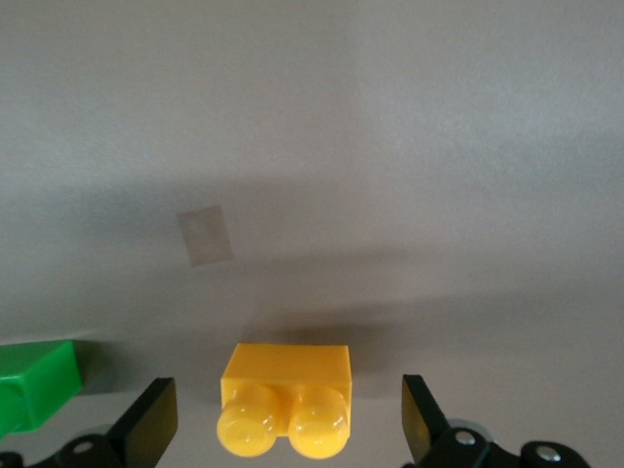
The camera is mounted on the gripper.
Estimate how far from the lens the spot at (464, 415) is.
223 mm
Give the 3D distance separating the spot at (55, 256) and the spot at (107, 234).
32 mm
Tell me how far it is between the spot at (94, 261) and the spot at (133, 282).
24 mm
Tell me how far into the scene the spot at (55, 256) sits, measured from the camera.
208 mm
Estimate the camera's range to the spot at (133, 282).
210 mm
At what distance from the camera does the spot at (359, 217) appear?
202 mm
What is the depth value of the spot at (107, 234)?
205 mm
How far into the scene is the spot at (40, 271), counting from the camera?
209 mm
